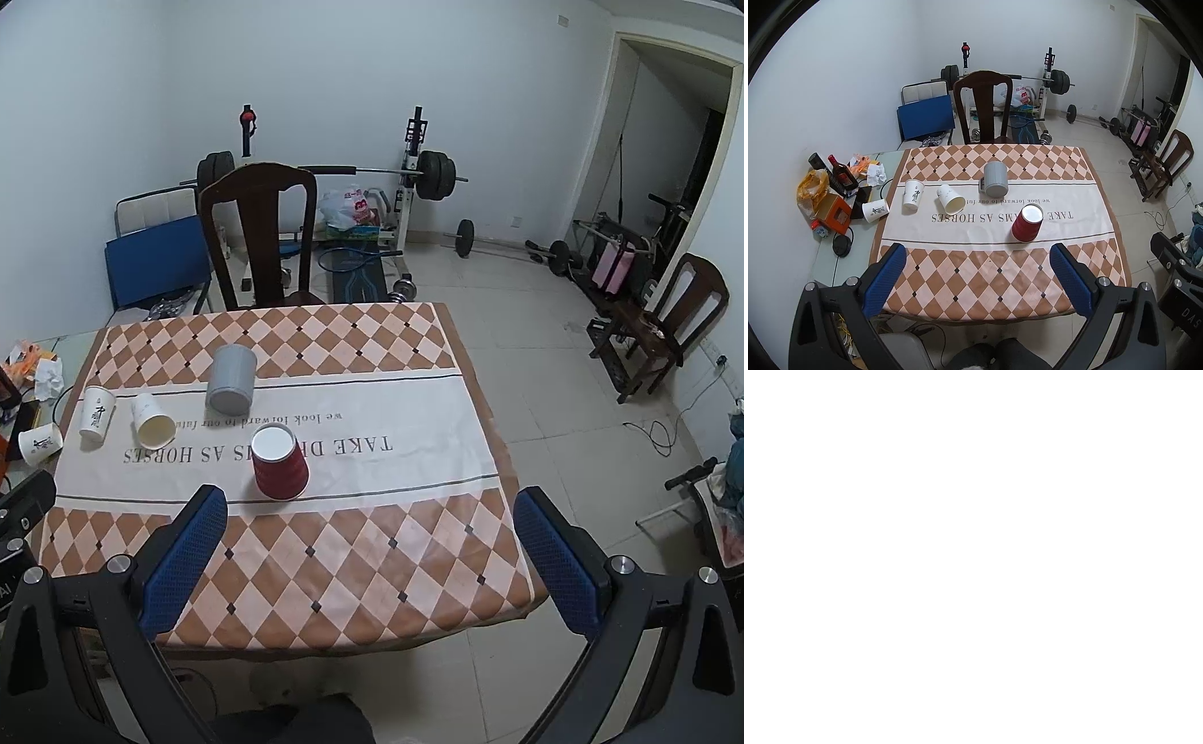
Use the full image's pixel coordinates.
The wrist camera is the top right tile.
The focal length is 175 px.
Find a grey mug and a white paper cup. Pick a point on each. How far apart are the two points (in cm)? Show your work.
Grey mug: at (996, 183), depth ≈ 54.9 cm
White paper cup: at (950, 199), depth ≈ 52.3 cm
Difference across the image ≈ 15.0 cm
Depth difference = 54.9 - 52.3 = 2.6 cm
Total distance = sqrt(difference across the image^2 + depth difference^2) = sqrt(15.0^2 + 2.6^2) = 15.2 cm
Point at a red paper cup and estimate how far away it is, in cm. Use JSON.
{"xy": [1027, 223], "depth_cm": 43.3}
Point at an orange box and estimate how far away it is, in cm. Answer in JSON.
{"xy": [833, 213], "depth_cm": 46.9}
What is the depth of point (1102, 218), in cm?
52.4
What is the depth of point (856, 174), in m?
0.675
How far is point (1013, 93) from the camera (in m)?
1.812
